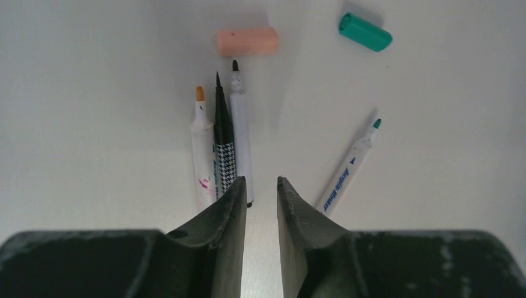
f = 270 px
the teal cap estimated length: 0.032 meters
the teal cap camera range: 0.149 meters
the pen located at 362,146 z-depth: 0.180 meters
